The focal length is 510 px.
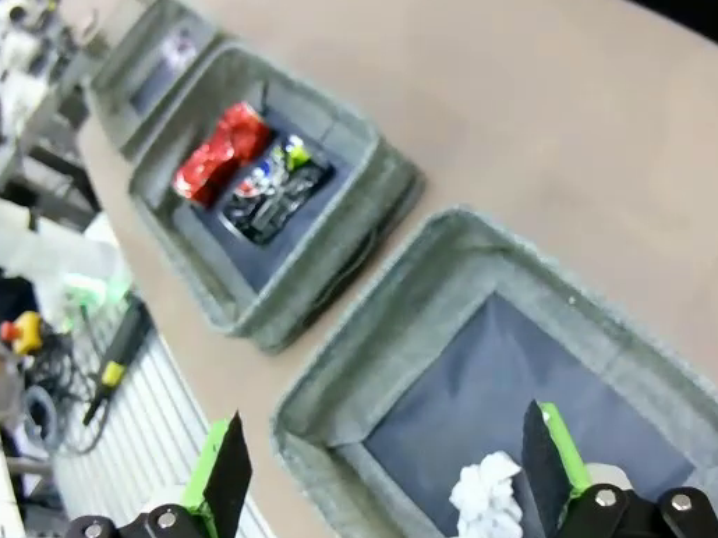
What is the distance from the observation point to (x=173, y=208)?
1.937 feet

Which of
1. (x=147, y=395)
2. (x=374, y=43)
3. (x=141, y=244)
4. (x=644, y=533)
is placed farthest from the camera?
(x=147, y=395)

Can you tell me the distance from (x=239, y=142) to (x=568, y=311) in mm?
381

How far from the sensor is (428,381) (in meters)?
0.380

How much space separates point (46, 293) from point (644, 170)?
0.901m

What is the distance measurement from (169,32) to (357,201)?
2.063 ft

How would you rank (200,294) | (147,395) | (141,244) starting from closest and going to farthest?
(200,294) < (141,244) < (147,395)

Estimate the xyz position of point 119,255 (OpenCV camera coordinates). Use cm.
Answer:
(-46.8, -2.9, 92.5)

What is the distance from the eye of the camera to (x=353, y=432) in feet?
1.267

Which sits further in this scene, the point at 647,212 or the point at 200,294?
the point at 200,294

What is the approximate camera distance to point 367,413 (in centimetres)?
38.5

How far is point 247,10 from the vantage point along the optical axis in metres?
0.695

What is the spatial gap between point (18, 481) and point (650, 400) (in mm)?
1123

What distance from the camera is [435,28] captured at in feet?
1.580

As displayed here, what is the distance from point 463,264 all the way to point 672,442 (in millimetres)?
195

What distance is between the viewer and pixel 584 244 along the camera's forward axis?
0.349 meters

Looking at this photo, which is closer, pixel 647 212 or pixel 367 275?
pixel 647 212

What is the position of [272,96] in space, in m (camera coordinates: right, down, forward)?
(-0.100, -0.201, 0.567)

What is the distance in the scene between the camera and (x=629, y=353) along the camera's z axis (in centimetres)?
30.5

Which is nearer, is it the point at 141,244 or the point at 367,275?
the point at 367,275

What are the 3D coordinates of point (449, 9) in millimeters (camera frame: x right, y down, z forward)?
(94, -271, 479)

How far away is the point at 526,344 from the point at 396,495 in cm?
14.9

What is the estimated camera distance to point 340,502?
32.7 centimetres
